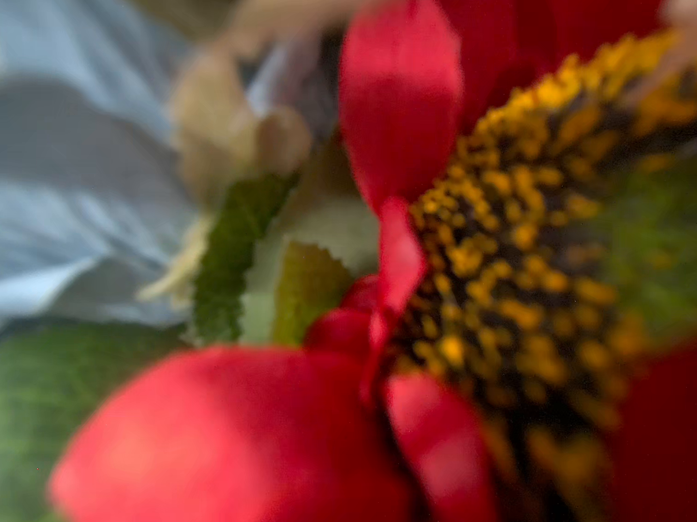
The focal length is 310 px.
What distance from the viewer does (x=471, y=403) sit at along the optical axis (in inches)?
1.80

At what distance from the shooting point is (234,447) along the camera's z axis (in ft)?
0.113

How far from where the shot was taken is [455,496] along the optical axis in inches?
1.83

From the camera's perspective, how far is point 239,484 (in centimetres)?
3.3

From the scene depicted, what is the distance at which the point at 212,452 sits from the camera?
1.35 inches

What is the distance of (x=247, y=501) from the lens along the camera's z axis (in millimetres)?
32

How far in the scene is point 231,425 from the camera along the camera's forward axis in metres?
0.036

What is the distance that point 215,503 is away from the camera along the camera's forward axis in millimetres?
33

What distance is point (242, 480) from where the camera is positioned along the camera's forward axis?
0.033 metres
